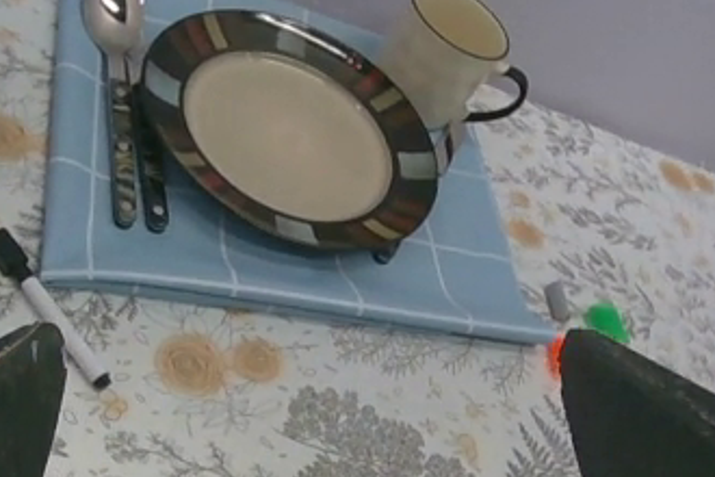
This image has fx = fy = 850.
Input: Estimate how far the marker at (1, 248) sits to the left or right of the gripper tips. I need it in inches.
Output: 7 in to the left, roughly.
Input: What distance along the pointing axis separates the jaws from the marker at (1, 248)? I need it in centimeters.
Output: Roughly 20 cm.
